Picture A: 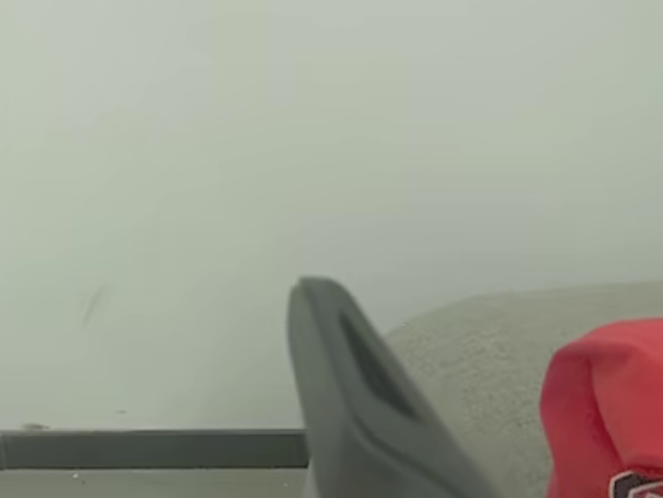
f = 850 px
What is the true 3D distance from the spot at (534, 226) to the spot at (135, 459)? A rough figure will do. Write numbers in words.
forty-one centimetres
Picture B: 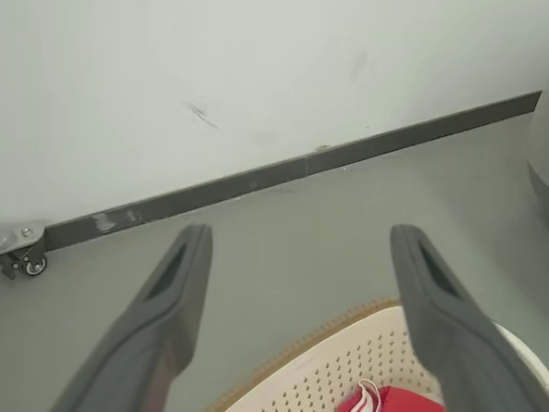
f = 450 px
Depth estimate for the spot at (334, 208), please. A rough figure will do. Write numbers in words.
seventy-six centimetres
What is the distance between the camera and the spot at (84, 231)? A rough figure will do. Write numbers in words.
seventy-seven centimetres
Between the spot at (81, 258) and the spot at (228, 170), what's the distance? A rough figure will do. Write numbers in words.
twenty-eight centimetres
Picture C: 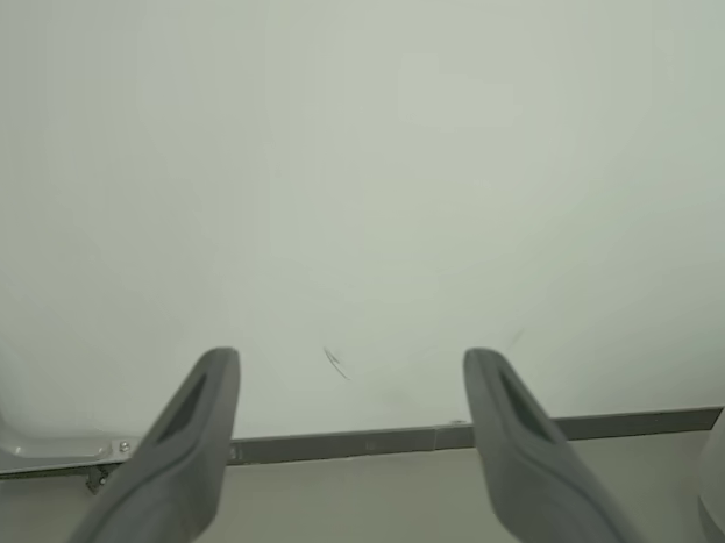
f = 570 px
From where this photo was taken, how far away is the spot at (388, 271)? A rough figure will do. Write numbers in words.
seventy-six centimetres
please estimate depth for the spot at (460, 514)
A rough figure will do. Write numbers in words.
seventy-six centimetres
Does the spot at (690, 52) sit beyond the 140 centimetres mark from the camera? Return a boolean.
false
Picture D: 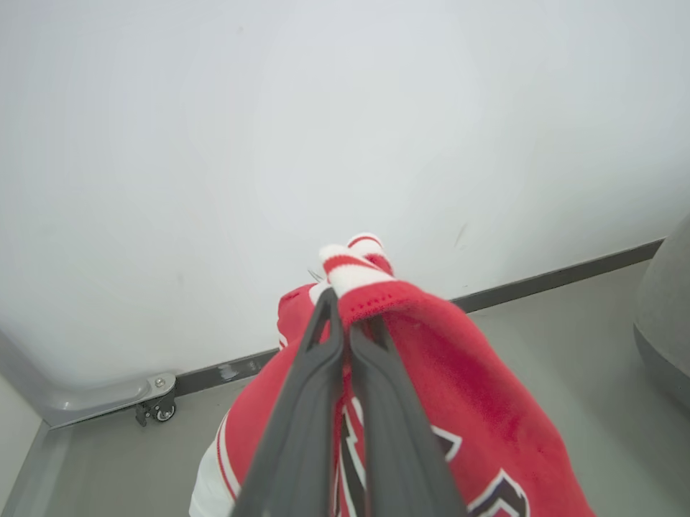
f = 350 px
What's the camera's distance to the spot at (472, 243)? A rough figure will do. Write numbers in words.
sixty-four centimetres
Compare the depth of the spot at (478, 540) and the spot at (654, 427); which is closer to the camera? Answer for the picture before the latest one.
the spot at (478, 540)
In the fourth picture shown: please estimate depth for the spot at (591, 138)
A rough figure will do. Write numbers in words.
fifty-eight centimetres
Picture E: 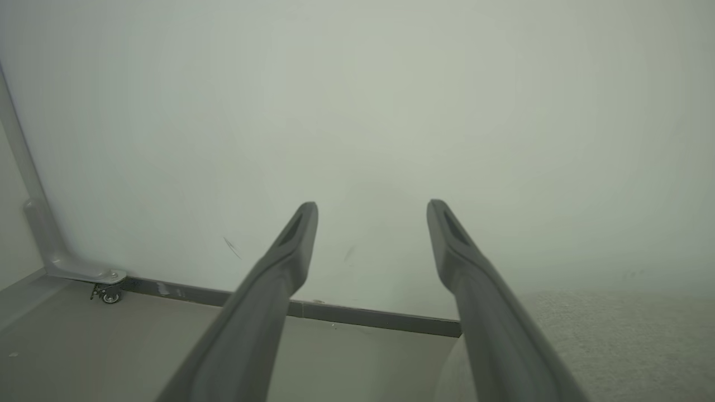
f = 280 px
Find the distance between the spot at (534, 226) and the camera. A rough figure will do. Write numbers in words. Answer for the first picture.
seventy-eight centimetres
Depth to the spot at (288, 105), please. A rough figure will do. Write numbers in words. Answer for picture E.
forty-eight centimetres
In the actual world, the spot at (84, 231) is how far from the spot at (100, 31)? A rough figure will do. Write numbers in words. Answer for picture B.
thirty-three centimetres
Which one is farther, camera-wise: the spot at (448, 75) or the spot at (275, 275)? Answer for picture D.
the spot at (275, 275)
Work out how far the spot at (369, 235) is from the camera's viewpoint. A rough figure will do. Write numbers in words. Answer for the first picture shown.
seventy-six centimetres
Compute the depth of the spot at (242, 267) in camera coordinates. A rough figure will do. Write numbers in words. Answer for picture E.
sixty-four centimetres
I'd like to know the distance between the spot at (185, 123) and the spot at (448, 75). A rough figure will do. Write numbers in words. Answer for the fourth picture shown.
thirty-six centimetres
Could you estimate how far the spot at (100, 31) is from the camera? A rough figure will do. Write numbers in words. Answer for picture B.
fifty-nine centimetres
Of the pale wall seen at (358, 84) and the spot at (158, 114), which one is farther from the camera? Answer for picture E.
the spot at (158, 114)
